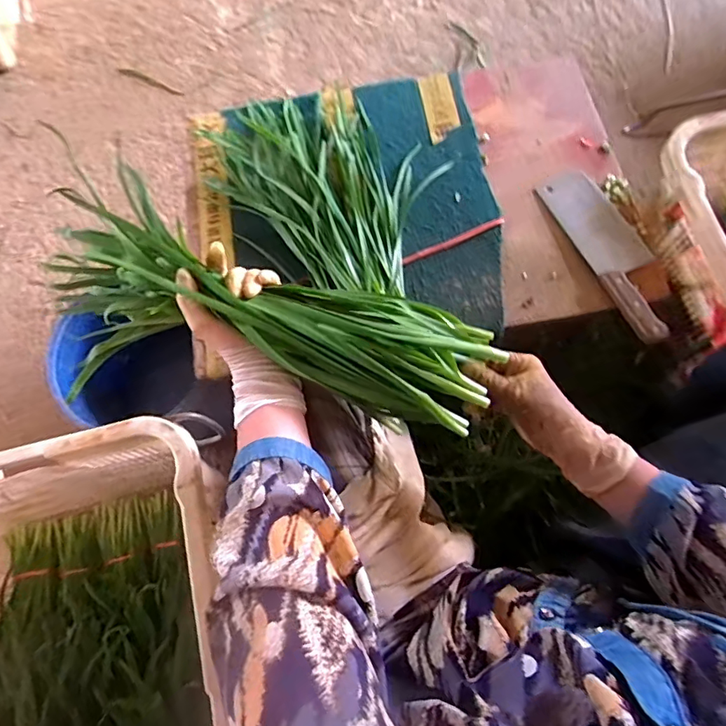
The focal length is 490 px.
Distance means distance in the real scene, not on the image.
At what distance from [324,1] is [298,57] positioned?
9.66 inches

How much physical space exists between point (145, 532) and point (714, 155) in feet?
3.88

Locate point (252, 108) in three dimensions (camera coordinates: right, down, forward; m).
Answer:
(-0.195, -0.450, 0.868)

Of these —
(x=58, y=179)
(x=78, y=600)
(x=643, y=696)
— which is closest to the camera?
(x=643, y=696)

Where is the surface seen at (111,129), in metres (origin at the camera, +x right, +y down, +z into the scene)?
(-0.683, -0.634, 1.331)

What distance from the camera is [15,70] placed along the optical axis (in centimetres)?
145.3

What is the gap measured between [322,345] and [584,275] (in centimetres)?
49.7

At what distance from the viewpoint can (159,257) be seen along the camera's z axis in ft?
1.50

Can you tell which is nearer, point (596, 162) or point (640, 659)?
point (640, 659)

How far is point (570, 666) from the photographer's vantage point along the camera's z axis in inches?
11.07

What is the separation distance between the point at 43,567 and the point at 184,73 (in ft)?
4.20

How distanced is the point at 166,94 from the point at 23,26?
53.5cm

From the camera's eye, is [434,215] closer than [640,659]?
No

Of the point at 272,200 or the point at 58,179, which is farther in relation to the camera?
the point at 58,179

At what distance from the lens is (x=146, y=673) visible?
0.69 meters

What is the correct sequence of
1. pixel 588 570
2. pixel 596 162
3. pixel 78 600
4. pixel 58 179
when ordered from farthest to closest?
pixel 58 179, pixel 596 162, pixel 78 600, pixel 588 570

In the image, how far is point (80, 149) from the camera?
4.288ft

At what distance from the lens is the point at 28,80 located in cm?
144.8

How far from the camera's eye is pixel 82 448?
0.62 metres

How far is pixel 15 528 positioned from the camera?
863 mm

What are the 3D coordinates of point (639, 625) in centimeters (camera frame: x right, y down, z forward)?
(17.5, 16.6, 31.1)

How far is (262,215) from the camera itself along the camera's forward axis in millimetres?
772

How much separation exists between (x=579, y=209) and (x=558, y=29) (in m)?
1.05
